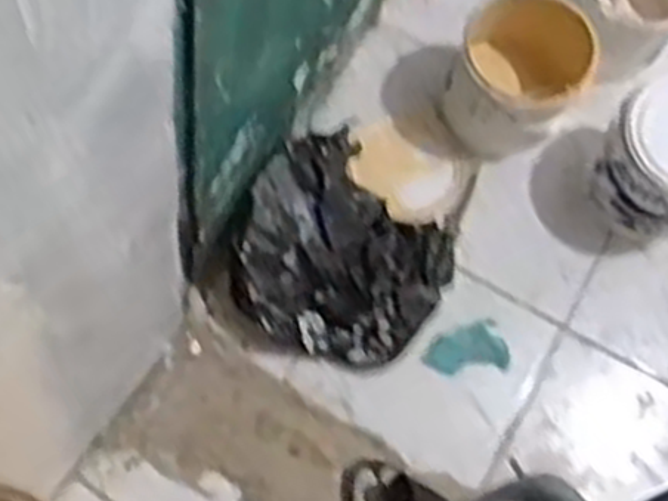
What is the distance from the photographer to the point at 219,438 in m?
1.56

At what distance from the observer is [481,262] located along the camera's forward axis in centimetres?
170.7

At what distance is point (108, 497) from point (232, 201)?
0.45 metres

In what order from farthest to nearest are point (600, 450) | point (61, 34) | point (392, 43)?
point (392, 43)
point (600, 450)
point (61, 34)

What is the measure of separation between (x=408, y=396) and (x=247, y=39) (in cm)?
68.2

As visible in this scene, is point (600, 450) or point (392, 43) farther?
point (392, 43)

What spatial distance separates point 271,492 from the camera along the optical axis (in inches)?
60.88

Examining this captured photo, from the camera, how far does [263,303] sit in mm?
1605

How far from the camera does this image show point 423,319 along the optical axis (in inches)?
65.30

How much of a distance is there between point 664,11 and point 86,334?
1.10 metres

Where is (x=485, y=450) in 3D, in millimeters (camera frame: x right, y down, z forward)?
(206, 276, 1631)

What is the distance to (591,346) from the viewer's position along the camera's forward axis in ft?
5.58

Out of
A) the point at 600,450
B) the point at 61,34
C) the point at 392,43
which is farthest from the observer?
the point at 392,43

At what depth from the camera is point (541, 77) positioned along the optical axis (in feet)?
5.58

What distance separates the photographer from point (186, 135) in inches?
44.16

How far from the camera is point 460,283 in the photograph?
5.557 ft

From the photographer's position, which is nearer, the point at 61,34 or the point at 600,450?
the point at 61,34

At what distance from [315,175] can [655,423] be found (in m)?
0.59

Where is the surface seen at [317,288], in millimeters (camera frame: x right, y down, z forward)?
(-26, 53, 1607)

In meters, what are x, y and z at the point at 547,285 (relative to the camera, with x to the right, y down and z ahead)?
(0.307, 0.050, 1.708)

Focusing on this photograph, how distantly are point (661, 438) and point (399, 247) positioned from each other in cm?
44.6

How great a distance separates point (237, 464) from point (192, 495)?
7.4cm
